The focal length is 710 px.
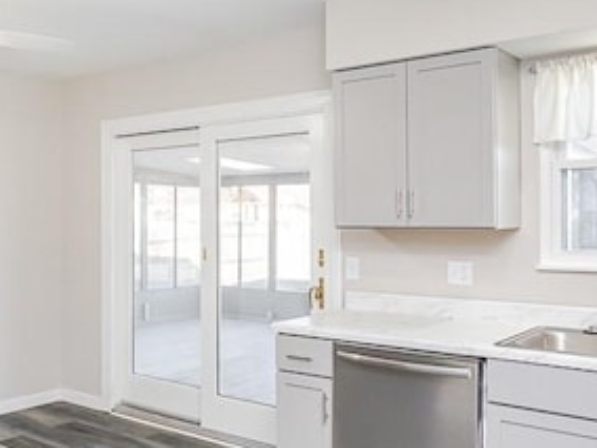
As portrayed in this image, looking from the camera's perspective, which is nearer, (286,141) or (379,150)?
(379,150)

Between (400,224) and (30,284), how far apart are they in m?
3.09

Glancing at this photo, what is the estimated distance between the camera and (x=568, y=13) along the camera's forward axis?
2885mm

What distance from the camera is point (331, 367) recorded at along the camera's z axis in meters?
3.10

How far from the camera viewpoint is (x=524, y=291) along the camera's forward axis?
3.29m

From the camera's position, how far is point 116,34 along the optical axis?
4.16 metres

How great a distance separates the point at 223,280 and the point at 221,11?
5.40 ft

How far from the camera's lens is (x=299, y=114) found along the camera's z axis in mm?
4074

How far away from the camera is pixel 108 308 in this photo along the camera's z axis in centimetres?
504

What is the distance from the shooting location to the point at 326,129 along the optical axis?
398 cm

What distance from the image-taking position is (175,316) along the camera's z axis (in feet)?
15.9

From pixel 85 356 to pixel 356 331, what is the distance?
9.37ft

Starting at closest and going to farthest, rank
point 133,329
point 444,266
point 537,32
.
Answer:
point 537,32, point 444,266, point 133,329

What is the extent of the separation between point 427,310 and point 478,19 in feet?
4.54

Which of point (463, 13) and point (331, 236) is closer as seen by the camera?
point (463, 13)

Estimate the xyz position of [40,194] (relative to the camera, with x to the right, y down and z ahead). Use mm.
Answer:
(-1928, -215, 5253)

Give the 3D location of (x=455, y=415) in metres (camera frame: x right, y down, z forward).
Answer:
(0.60, 0.74, 2.69)

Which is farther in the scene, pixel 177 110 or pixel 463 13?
pixel 177 110

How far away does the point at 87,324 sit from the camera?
17.0 feet

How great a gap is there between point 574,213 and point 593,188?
0.14 m

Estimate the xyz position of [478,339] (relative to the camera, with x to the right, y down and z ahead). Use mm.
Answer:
(723, 470, 2847)

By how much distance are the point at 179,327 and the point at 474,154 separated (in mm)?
2507

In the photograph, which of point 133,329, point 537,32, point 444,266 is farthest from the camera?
point 133,329
